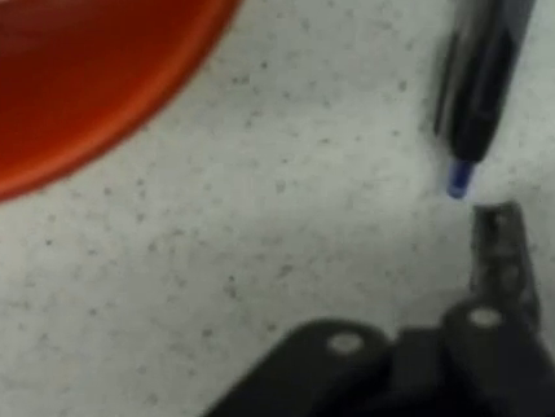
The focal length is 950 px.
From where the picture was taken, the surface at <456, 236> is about 8.8 inches away.
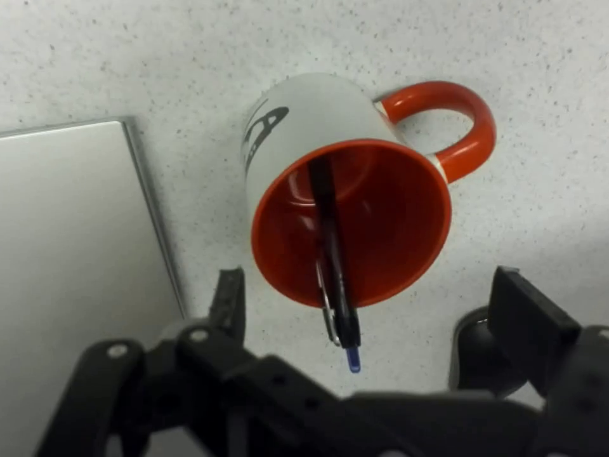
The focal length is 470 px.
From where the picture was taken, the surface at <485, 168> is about 11.8 inches away.
